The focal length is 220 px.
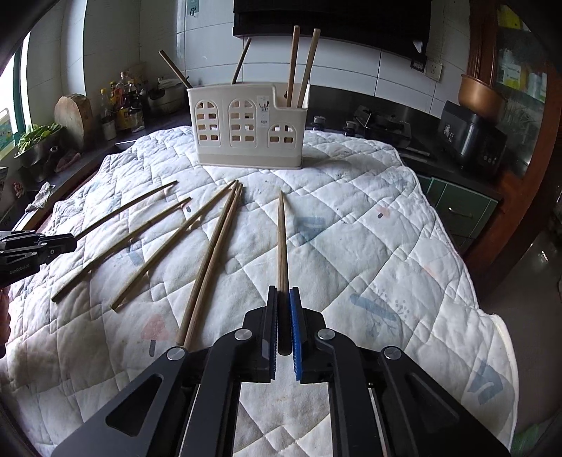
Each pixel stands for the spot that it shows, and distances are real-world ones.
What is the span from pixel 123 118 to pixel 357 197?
3.206 feet

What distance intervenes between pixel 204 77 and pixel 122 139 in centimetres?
55.8

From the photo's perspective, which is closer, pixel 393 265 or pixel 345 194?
pixel 393 265

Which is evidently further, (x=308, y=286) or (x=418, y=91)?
(x=418, y=91)

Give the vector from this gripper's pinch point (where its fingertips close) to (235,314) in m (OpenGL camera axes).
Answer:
(-0.038, -0.026, -0.040)

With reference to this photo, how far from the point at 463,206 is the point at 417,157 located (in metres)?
0.282

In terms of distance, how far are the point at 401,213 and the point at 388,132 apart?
58.4cm

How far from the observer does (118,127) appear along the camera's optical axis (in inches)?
26.17

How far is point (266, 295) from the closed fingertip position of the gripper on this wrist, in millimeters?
59

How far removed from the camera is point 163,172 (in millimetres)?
341

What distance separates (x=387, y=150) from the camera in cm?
46.7

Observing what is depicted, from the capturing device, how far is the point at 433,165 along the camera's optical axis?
0.535 metres

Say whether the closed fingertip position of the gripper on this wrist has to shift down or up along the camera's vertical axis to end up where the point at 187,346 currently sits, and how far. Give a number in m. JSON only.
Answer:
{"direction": "down", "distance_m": 0.045}

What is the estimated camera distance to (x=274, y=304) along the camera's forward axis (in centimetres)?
10.4

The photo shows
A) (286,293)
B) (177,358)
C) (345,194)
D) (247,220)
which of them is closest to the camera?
(177,358)

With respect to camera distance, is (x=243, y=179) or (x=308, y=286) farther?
(x=243, y=179)

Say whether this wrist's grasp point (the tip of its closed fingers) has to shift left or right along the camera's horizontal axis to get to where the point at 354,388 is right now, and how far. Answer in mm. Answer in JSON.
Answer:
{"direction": "right", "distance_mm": 21}

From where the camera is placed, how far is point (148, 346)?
138 millimetres

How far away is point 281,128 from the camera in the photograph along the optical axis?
303mm

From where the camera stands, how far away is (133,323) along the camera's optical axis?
0.149m

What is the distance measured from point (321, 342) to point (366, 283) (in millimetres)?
140

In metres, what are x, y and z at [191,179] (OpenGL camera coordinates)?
(-0.144, 0.097, -0.321)

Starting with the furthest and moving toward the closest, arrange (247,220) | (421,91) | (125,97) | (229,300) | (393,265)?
(421,91) > (125,97) > (247,220) > (393,265) > (229,300)

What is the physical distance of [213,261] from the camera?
201 mm

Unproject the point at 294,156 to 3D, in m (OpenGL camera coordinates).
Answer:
(0.024, 0.136, -0.339)

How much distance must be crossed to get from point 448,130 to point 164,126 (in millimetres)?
1133

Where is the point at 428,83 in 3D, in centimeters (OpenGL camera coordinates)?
(75.6, 79.5, -68.5)
